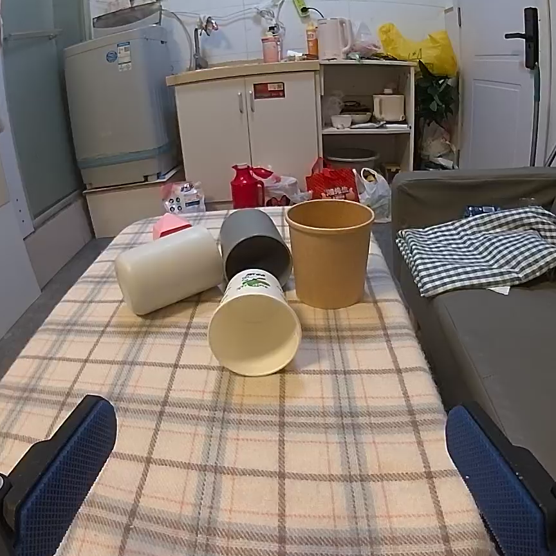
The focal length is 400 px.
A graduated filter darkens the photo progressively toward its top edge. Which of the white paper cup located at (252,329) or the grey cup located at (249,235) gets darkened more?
the grey cup

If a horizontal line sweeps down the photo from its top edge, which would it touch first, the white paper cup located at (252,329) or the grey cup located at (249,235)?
the grey cup

